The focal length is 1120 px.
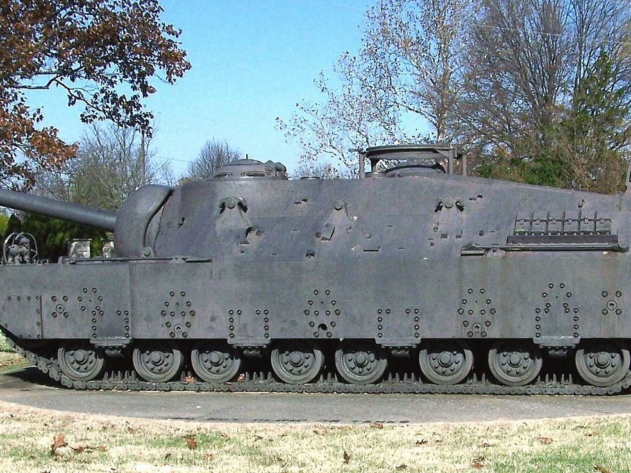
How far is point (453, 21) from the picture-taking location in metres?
35.1

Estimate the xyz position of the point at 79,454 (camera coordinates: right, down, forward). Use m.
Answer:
(-1.93, 1.79, 9.06)

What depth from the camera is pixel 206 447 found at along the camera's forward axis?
9.29m

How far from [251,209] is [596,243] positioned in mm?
3992

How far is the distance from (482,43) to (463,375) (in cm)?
3315

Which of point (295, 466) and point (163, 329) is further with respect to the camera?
point (163, 329)

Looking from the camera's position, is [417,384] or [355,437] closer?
[355,437]

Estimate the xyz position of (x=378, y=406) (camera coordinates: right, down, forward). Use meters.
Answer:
(0.63, 1.73, 11.46)

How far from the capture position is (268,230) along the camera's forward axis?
13008 mm

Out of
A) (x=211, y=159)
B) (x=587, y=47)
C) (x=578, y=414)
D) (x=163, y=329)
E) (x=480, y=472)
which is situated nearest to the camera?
(x=480, y=472)

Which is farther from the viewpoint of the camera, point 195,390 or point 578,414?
point 195,390

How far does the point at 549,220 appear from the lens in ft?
40.4

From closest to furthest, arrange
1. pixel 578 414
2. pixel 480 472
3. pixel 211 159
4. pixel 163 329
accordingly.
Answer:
pixel 480 472, pixel 578 414, pixel 163 329, pixel 211 159

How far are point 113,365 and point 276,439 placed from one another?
4553 millimetres

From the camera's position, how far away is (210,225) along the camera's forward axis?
13.2 metres

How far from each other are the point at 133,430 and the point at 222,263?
2.84 m

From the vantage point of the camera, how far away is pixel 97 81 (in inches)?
1122

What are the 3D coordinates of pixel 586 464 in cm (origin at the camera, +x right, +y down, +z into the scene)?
(201, 169, 846)

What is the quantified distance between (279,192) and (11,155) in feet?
46.7

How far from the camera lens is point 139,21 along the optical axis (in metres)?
28.2

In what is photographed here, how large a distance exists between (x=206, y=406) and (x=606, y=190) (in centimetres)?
2371

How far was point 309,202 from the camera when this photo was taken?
13174 mm

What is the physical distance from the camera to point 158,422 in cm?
1051
